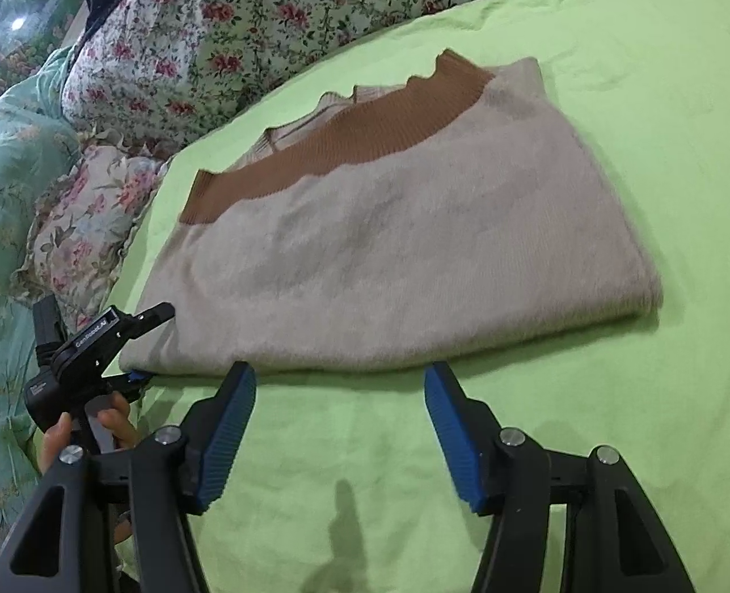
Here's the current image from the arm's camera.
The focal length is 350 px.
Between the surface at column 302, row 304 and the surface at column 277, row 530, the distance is 153 mm.
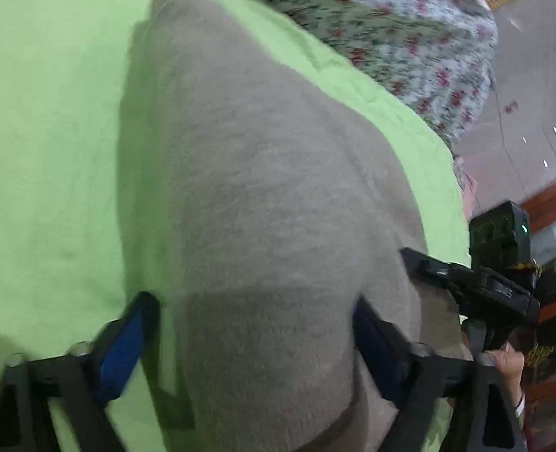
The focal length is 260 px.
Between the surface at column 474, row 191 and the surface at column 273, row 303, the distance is 2043 mm.
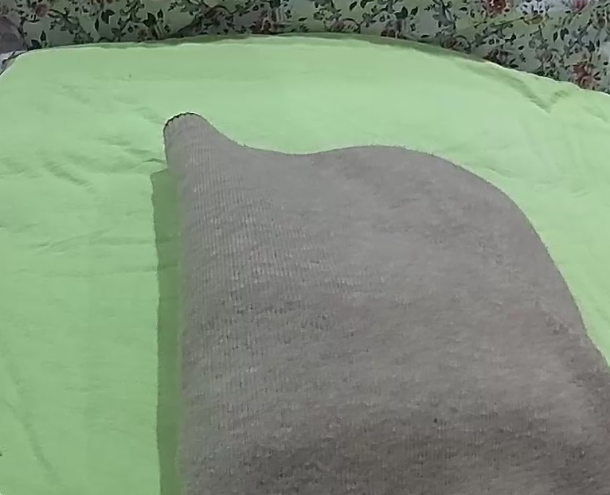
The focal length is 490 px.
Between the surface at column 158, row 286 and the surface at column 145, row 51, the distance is 318 mm.
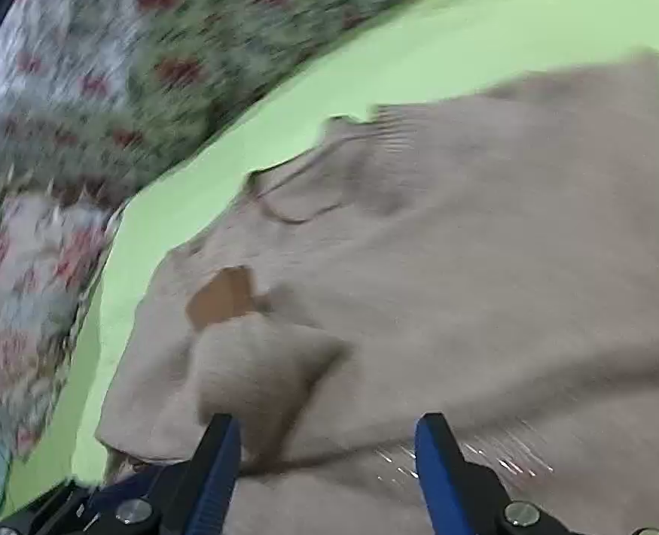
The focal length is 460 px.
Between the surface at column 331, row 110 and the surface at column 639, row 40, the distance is 254 mm.
